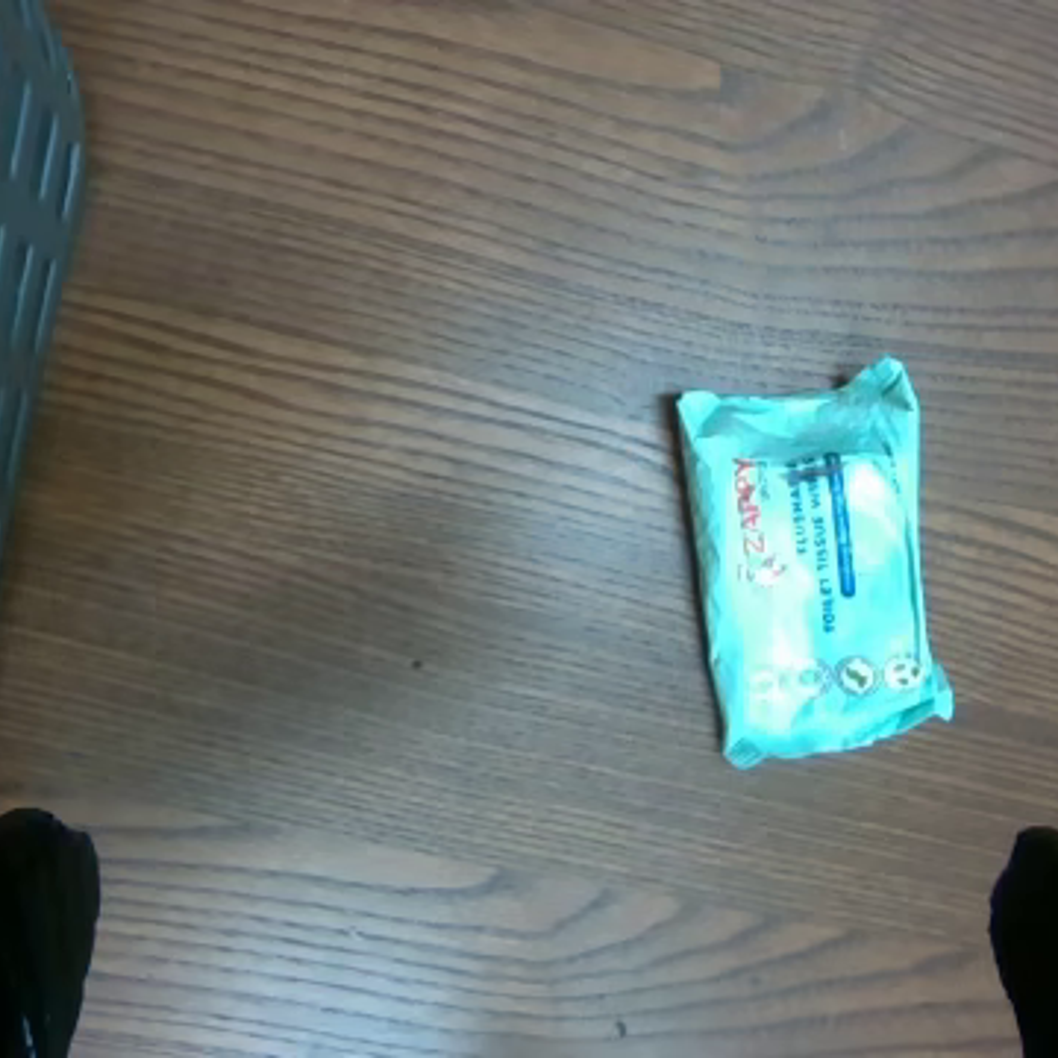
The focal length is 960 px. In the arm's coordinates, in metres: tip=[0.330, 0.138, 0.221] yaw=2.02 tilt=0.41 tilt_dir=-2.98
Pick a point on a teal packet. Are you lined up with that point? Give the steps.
Teal packet: at (803, 459)
Going straight down, the gripper lands at: (453, 587)
Offset right in the picture ≈ 0.112 m
Offset up in the picture ≈ 0.044 m
Picture right, in the arm's axes = (cos(yaw), sin(yaw)) = (cos(2.02), sin(2.02)) = (-0.434, 0.901)
Picture up, in the arm's axes = (-sin(yaw), cos(yaw)) = (-0.901, -0.434)
Move = offset right × picture right + offset up × picture up = 0.112 × (-0.434, 0.901) + 0.044 × (-0.901, -0.434) = (-0.088, 0.082) m
Target = tip + move = (0.330, 0.138) + (-0.088, 0.082) = (0.242, 0.220) m
Distance to move = √((-0.088)² + 0.082²) = 0.120 m
Lined up (within 0.02 m)? 0.120 ≥ 0.02, so no
